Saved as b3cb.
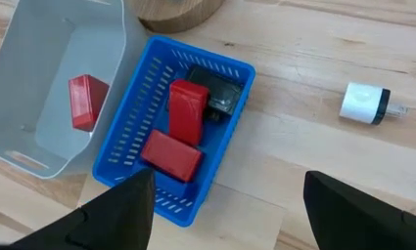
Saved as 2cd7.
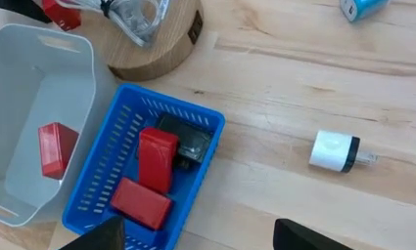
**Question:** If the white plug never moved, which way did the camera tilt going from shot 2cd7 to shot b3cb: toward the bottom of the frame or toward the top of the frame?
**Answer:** Toward the bottom of the frame

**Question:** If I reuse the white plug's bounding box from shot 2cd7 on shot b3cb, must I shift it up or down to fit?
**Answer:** Up

